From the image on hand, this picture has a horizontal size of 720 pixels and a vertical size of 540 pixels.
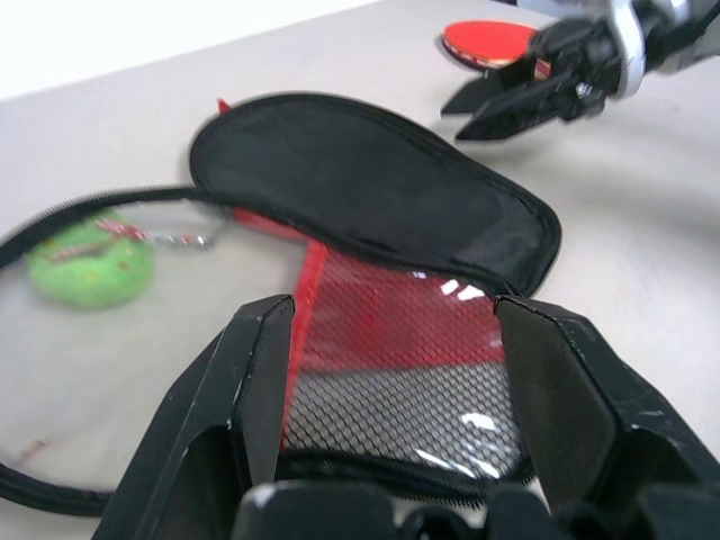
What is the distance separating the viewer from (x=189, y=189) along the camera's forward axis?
0.867ft

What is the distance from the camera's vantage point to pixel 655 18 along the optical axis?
0.267m

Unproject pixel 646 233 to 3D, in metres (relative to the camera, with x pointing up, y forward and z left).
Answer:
(0.027, 0.301, -0.197)

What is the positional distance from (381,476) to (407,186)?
0.204 meters

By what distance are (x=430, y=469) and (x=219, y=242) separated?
0.565ft

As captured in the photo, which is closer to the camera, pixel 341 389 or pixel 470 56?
pixel 341 389

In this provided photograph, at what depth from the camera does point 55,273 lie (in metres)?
0.230

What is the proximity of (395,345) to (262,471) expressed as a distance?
0.496ft

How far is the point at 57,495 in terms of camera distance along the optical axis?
0.156 m

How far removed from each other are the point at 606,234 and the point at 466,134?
0.119 m

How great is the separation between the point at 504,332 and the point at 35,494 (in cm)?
16.9

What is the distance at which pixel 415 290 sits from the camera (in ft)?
0.789

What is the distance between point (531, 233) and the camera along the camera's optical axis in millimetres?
286

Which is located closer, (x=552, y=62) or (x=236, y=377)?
(x=236, y=377)

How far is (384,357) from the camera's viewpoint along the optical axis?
21.4cm

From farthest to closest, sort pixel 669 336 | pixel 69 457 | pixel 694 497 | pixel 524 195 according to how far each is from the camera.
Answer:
pixel 524 195, pixel 669 336, pixel 69 457, pixel 694 497

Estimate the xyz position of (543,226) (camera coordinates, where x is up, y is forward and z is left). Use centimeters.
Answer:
(3.0, 29.2, -12.2)

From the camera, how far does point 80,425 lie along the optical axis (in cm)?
18.4

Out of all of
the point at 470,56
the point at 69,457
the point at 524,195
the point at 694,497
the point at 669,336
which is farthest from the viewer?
the point at 470,56

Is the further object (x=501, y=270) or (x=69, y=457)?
(x=501, y=270)

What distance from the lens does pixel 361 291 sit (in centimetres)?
23.5

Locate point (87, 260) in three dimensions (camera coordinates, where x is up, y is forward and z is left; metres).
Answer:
(0.006, 0.236, 0.145)

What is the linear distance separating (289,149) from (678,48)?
10.47 inches
